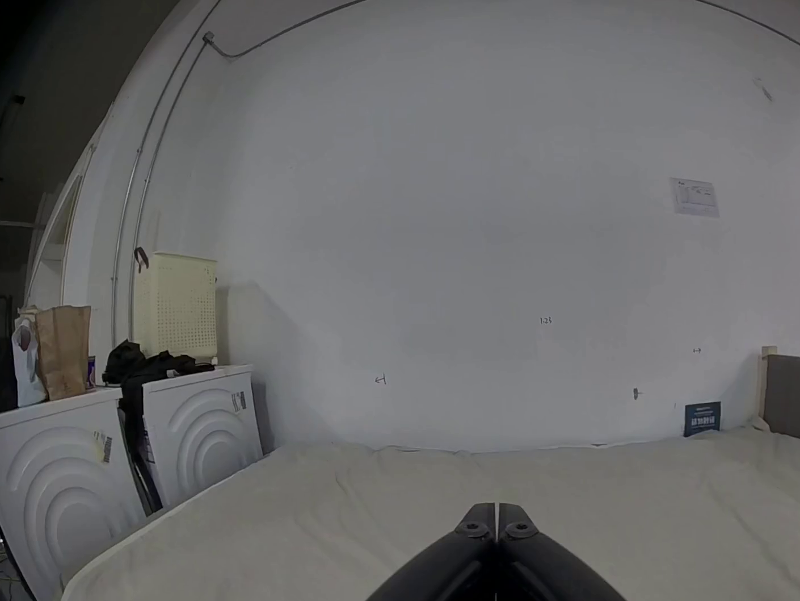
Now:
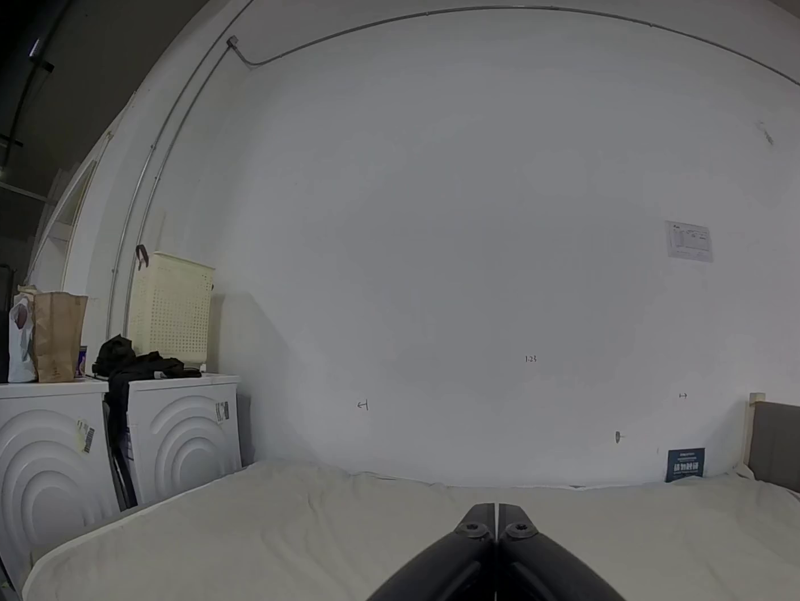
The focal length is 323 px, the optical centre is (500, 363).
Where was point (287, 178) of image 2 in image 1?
[281, 162]
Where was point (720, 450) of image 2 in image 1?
[735, 403]
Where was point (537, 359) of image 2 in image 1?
[551, 321]
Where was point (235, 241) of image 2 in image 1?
[233, 231]
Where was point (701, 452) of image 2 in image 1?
[717, 406]
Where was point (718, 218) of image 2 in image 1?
[722, 175]
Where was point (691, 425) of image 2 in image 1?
[706, 380]
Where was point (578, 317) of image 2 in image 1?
[590, 277]
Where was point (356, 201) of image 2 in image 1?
[356, 177]
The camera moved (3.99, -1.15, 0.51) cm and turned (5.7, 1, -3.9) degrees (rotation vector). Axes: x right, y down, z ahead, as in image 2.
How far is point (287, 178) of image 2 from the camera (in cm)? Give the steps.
Same point in image 1: (281, 162)
Lens distortion: too large to triangulate
Depth by eye ~ 121.6 cm
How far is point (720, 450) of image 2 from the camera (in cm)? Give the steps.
Same point in image 1: (735, 403)
Lens distortion: too large to triangulate
Depth by eye ~ 110.9 cm
